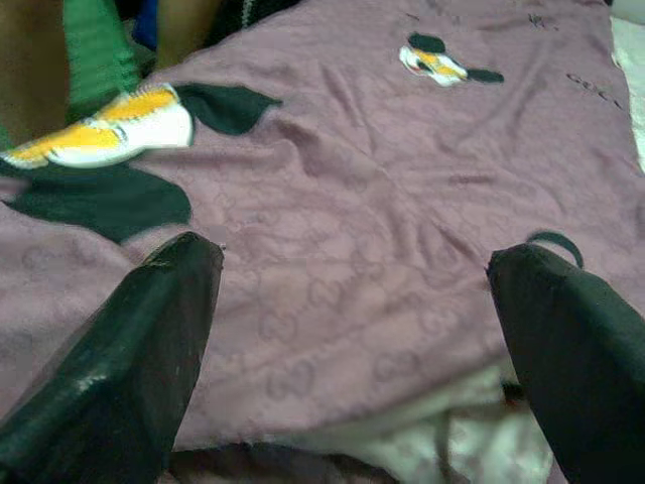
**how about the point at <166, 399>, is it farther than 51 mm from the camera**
Yes

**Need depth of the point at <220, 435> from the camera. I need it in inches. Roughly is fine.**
Roughly 5 in

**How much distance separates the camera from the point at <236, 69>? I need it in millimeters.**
Roughly 417 mm

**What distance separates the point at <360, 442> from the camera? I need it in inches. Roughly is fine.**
Roughly 7 in

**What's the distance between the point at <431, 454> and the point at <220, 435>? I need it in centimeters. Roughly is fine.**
Roughly 9 cm

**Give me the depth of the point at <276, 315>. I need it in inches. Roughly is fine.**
Roughly 7 in

